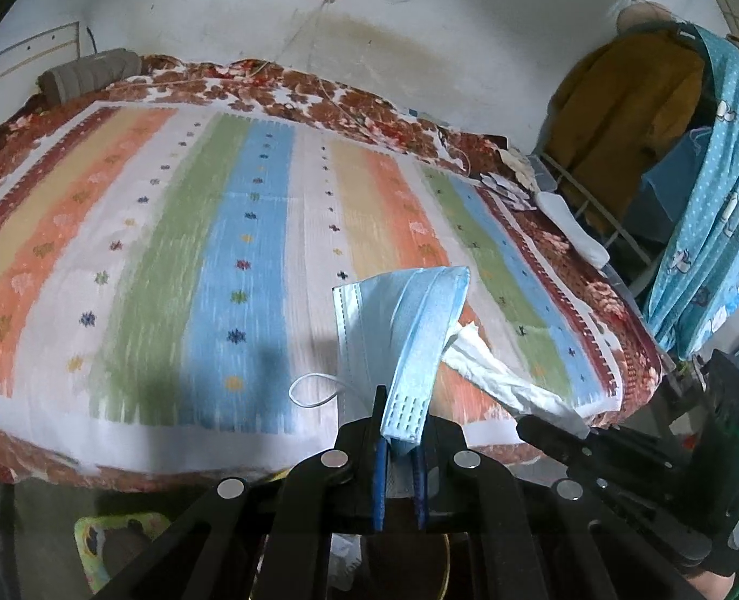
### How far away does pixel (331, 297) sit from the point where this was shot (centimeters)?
44.3 centimeters

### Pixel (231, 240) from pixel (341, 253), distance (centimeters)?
17.3 centimeters

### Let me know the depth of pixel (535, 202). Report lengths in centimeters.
116.2 centimeters

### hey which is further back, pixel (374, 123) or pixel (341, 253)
pixel (374, 123)

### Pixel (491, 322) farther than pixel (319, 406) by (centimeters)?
22.5 centimeters

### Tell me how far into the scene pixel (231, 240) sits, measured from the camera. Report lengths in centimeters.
44.8 centimeters

